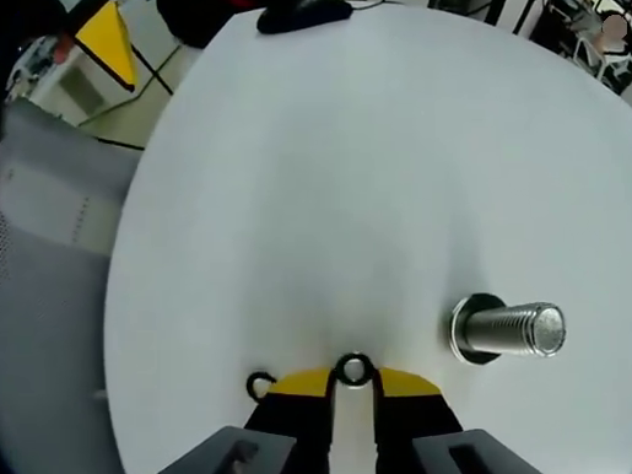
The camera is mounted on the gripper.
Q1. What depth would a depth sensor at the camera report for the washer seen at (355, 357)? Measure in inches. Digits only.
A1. 4.7

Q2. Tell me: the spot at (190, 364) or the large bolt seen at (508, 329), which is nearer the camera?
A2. large bolt seen at (508, 329)

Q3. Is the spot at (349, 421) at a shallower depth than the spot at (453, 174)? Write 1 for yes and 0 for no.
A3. 1

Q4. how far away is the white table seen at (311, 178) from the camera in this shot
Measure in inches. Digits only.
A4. 6.1

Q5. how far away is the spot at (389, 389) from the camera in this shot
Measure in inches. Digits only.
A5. 3.1

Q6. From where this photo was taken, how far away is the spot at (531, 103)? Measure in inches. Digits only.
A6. 6.5

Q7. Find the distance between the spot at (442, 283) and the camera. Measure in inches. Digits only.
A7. 5.0

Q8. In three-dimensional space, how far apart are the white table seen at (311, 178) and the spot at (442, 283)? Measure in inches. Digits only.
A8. 3.8

